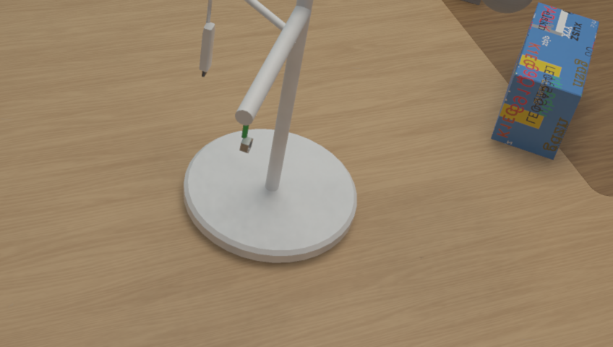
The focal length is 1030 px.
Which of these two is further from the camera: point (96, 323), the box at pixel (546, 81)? The box at pixel (546, 81), by depth.
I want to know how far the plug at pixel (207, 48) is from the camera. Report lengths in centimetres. Somewhere near 79.6 cm.
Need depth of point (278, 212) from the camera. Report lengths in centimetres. Maybe 80.3 cm.
